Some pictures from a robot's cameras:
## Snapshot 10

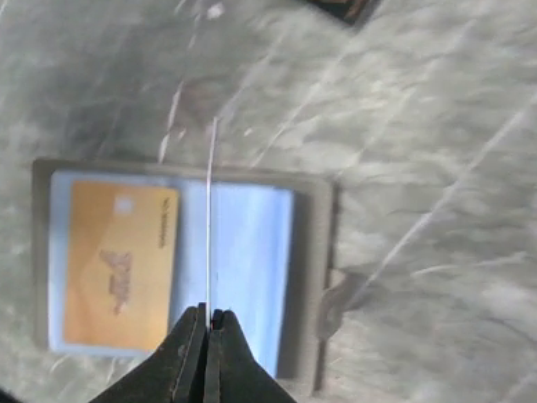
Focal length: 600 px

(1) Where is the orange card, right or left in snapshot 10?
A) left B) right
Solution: A) left
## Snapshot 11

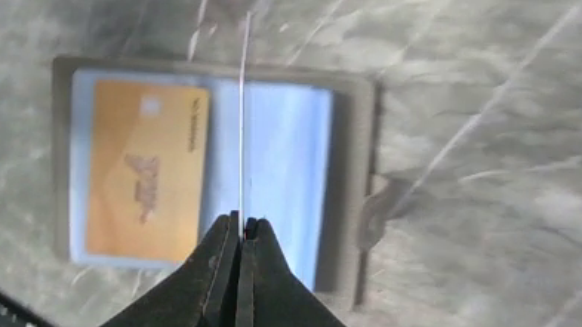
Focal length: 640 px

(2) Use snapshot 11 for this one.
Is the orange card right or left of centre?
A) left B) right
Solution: A) left
